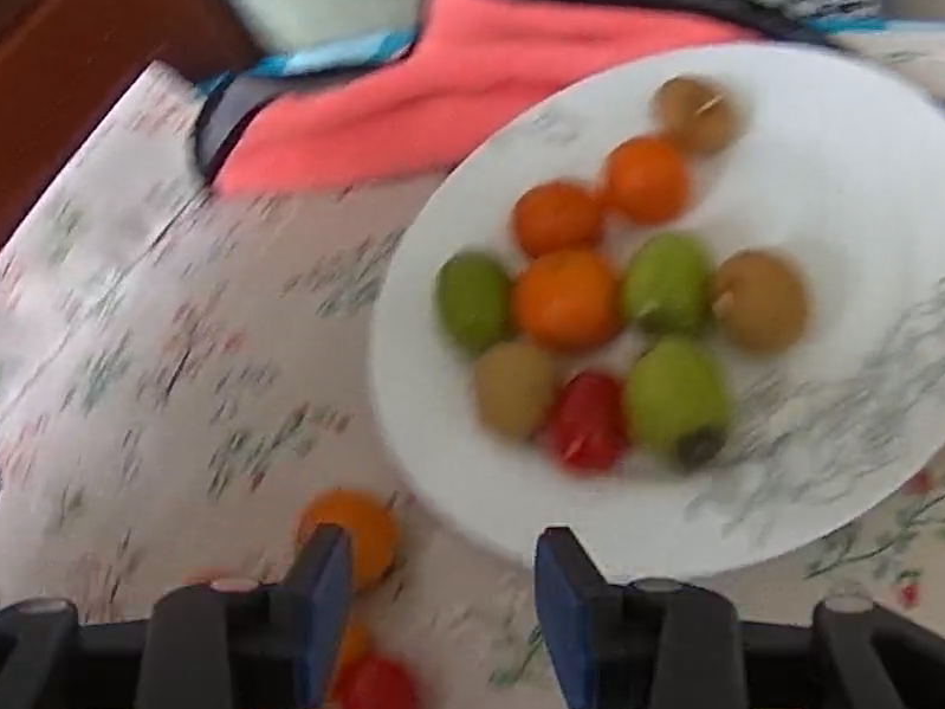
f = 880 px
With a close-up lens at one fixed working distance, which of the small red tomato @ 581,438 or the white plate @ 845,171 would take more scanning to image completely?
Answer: the white plate
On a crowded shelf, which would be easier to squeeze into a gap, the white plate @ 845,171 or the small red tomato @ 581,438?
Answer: the small red tomato
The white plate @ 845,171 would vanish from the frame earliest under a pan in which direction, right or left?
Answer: left
